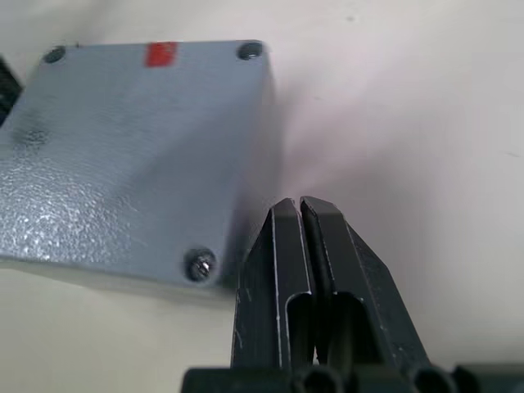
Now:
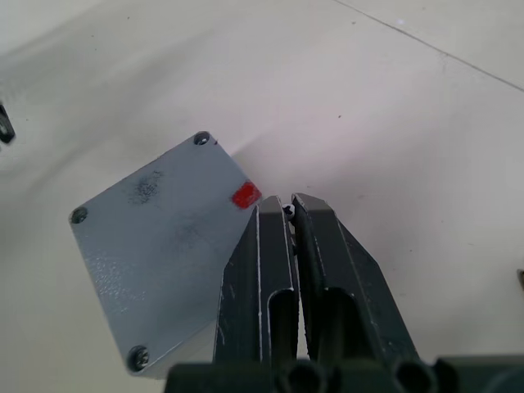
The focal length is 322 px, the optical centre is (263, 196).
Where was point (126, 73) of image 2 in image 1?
out of view
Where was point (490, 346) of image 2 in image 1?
out of view
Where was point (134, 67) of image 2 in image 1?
out of view
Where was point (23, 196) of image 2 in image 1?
out of view
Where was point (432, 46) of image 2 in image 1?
out of view
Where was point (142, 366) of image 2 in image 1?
moved
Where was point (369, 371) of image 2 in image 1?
on the gripper
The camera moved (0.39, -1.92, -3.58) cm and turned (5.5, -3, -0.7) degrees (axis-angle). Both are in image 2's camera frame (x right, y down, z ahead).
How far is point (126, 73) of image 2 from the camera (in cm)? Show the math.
In image 1: out of view, so can't triangulate
Depth by eye ≈ 27.1 cm
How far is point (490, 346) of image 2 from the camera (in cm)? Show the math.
In image 1: out of view, so can't triangulate
Depth by eye ≈ 12.4 cm
